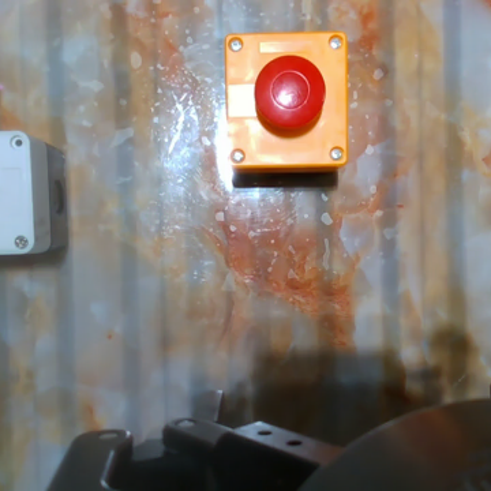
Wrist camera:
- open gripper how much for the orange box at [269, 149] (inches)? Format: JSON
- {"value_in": 2.8}
